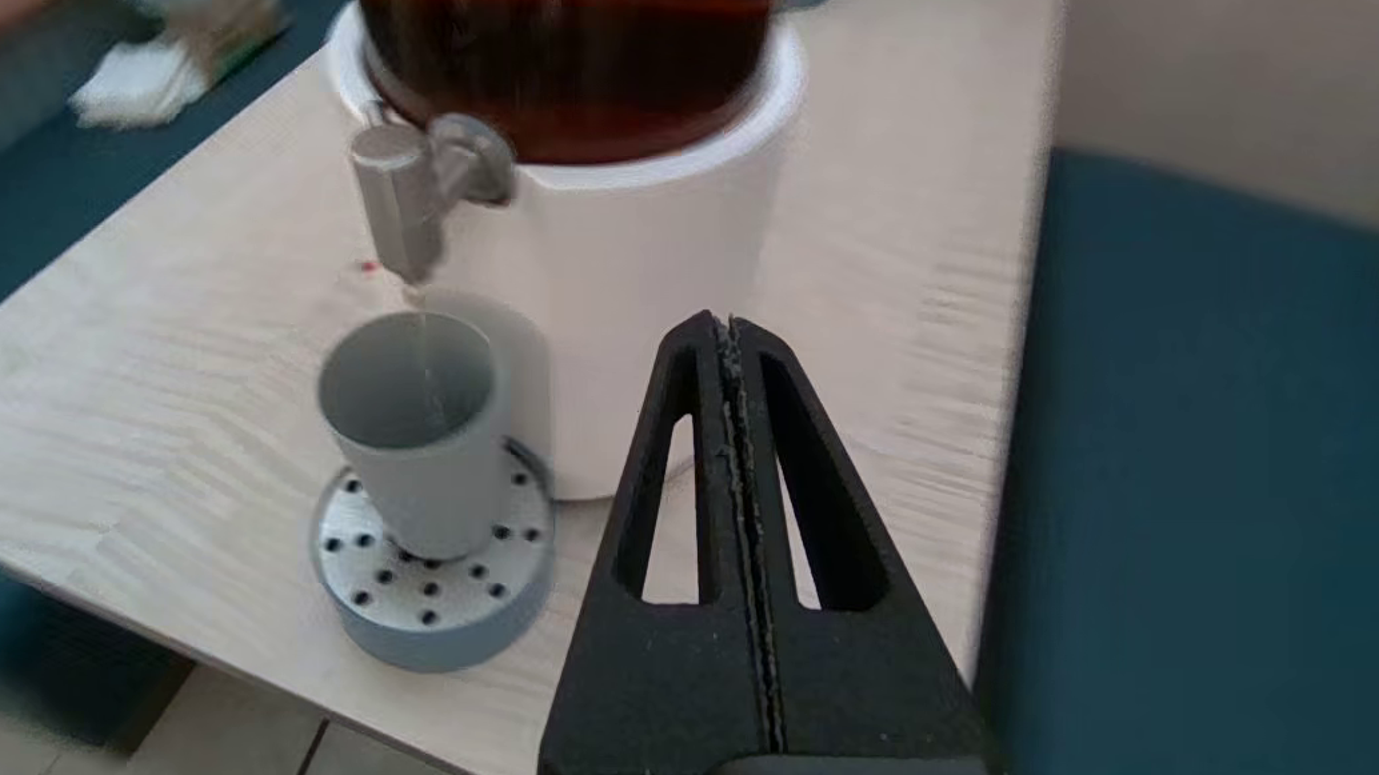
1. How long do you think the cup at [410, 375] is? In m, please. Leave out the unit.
0.12
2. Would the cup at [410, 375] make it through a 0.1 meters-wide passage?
yep
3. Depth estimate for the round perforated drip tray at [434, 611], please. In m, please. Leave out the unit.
0.40
